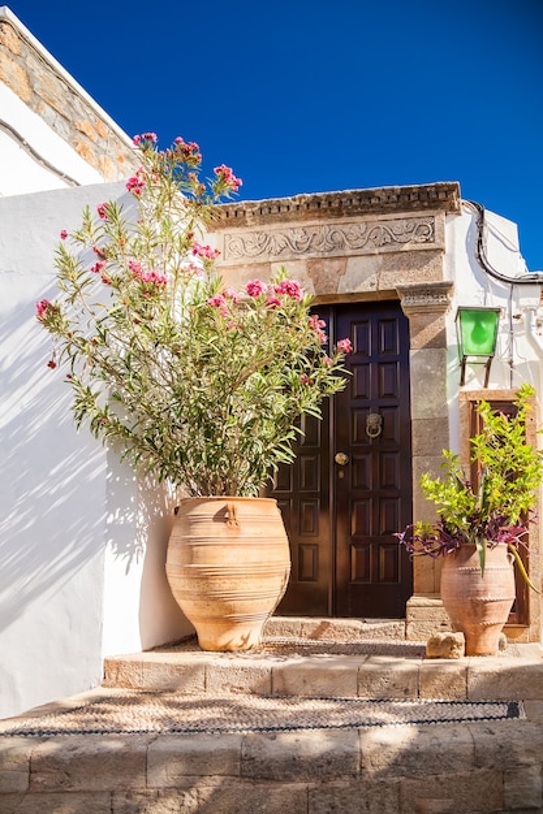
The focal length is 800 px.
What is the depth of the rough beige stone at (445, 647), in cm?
411.3
